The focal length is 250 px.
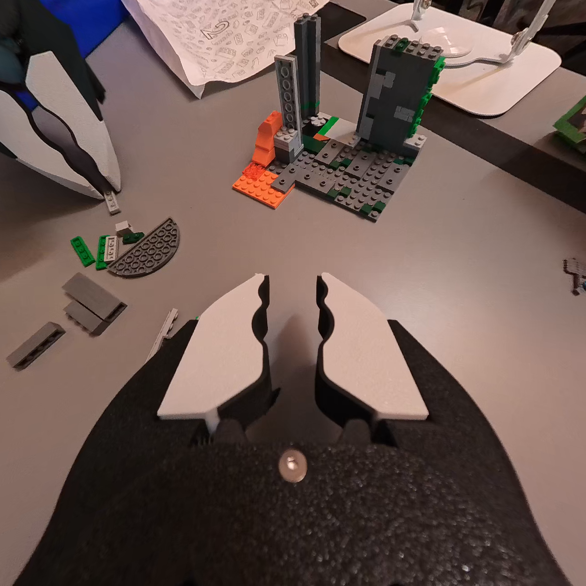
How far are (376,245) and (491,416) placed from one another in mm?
133

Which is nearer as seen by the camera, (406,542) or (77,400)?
(406,542)

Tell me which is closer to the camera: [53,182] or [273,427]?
[273,427]

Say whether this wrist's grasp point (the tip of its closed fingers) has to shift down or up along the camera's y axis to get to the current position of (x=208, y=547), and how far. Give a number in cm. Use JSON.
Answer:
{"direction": "down", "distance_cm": 5.0}

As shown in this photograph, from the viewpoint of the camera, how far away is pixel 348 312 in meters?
0.097

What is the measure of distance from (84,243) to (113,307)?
3.01 inches

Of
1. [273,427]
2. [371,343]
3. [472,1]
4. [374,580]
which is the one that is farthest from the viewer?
[472,1]

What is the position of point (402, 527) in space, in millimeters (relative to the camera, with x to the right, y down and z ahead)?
(19, 40, 42)

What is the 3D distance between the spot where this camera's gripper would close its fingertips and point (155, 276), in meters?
0.119

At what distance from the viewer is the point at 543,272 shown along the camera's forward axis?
182mm

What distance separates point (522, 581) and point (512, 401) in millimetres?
152

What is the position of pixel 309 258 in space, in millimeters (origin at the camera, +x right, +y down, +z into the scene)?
(13, -28, 195)

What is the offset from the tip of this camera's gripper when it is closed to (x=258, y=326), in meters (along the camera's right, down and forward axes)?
(-0.014, 0.022, -0.046)

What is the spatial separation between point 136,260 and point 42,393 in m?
0.105

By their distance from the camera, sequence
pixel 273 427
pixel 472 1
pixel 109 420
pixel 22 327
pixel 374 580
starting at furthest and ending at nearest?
1. pixel 472 1
2. pixel 22 327
3. pixel 273 427
4. pixel 109 420
5. pixel 374 580

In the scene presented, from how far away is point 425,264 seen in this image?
0.618 ft

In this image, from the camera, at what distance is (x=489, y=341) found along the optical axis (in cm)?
16.4

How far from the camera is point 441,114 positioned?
0.259 meters

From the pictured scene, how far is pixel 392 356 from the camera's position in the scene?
0.079m

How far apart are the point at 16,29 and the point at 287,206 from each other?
193 millimetres

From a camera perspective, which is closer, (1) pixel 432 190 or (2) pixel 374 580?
(2) pixel 374 580

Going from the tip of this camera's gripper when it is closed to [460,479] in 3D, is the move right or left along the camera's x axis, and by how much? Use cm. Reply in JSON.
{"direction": "right", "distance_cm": 3.5}

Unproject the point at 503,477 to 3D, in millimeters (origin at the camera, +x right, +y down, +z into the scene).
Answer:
(44, 38, 51)

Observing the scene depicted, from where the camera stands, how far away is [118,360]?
0.168 meters

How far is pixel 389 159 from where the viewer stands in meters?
0.228

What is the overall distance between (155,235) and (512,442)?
11.17 inches

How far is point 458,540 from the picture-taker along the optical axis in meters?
0.041
